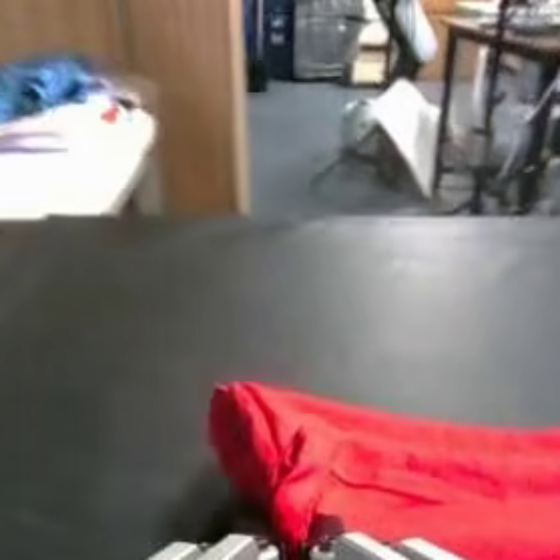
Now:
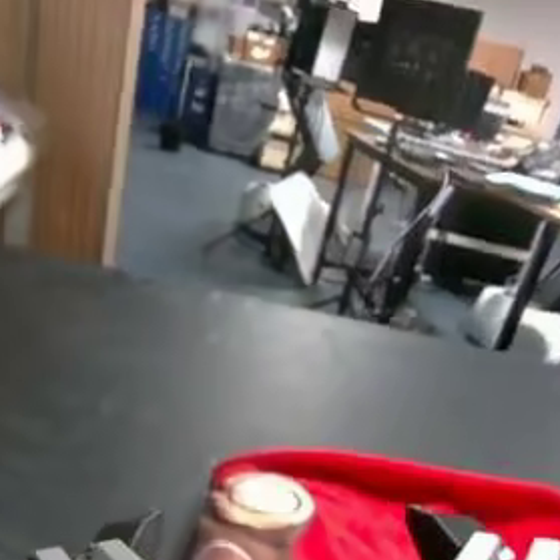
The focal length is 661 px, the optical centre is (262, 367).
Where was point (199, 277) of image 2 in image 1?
[321, 210]
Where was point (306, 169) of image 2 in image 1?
[405, 75]
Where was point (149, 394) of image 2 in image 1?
[355, 329]
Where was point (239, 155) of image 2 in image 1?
[329, 78]
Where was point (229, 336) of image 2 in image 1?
[411, 258]
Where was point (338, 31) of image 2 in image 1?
out of view
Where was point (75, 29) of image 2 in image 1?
out of view
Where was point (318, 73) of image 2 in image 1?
out of view
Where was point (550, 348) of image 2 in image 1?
out of view
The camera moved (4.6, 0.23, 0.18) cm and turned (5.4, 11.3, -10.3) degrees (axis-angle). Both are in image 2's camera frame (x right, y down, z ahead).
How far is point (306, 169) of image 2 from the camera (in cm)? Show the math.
Match in image 1: (405, 75)
Lens distortion: small
Without the rotation = (405, 75) rotated by (-5.4, -11.3, 10.3) degrees = (312, 170)
Shift in x = 312 - 306 = 6 px, too small to triangulate
Estimated depth ≈ 385.7 cm
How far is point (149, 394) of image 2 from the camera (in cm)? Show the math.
Match in image 1: (355, 329)
Lens distortion: small
Without the rotation = (355, 329) rotated by (-5.4, -11.3, 10.3) degrees = (224, 397)
Shift in x = 224 - 149 = 75 px
Pixels from centre = 224 - 262 = -38 px
Depth = (focal length × move right - pixels from centre × move ahead) / shift = (661 × 4.6 - (-38) × 0.18) / 75 = (3040.6 - (-6.84)) / 75 = 3047.44 / 75 = 40.6 cm
